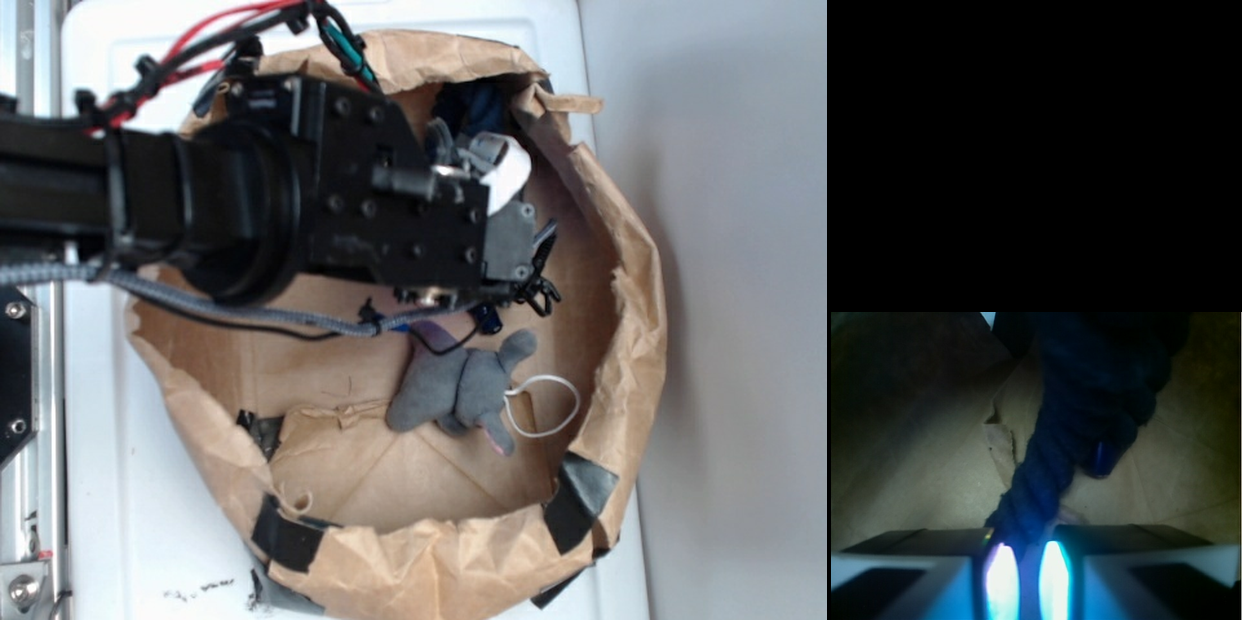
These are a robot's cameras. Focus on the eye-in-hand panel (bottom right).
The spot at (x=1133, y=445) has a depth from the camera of 8.0cm.
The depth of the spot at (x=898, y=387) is 7.2cm.
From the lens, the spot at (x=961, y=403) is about 8.0cm away.
